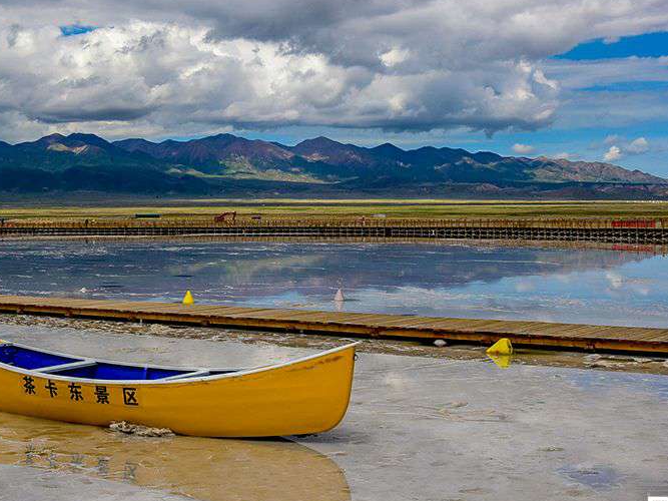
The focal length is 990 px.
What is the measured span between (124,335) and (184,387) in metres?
12.7

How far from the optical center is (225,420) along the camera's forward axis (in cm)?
1563

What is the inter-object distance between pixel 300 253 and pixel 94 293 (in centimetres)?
3181

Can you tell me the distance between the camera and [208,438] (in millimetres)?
15960

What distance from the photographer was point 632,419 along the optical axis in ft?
56.5

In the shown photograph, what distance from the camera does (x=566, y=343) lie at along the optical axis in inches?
958

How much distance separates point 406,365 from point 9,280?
29841mm

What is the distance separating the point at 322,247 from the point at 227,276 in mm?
27356

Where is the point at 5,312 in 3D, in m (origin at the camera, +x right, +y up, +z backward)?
(-10.78, -2.02, -31.88)

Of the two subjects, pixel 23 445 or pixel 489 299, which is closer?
pixel 23 445

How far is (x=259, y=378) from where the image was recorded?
605 inches

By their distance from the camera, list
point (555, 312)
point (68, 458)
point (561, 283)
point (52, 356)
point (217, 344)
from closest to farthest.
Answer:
point (68, 458), point (52, 356), point (217, 344), point (555, 312), point (561, 283)

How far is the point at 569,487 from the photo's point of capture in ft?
43.4

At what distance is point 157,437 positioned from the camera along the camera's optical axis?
16066mm

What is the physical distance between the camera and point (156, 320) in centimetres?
2927

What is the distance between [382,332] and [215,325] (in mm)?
5080

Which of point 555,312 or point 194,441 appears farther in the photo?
point 555,312

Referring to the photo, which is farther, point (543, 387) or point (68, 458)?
point (543, 387)

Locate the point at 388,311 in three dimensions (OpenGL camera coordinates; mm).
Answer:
(1780, -2024, -33599)

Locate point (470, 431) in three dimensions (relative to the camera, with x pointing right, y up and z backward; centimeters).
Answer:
(219, -292, -1641)

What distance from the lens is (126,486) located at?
13.3 m

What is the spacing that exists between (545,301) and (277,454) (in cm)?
2388

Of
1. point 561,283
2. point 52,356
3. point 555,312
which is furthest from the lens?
point 561,283
